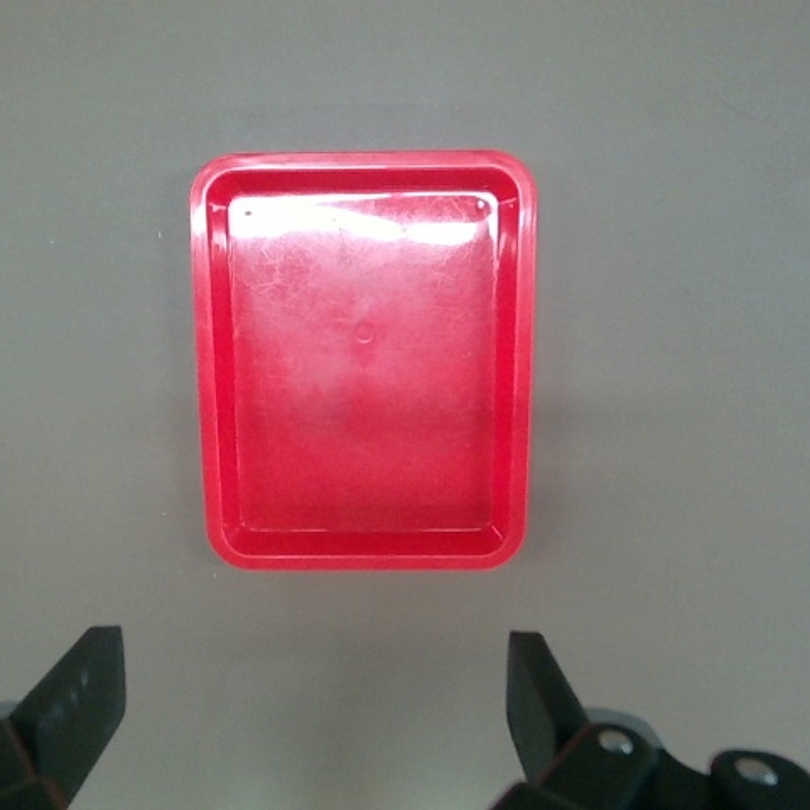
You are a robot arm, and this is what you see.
Operator: From the camera, how far is the red tray seen at [363, 279] in centimeters? Roughly is fine.
Robot: 53 cm from the camera.
Operator: Which way should you move, and how far in each direction, so you point directly at the red tray seen at [363, 279] in centimeters? Roughly is fine.
Robot: Move the gripper 1 cm to the right and 12 cm up.
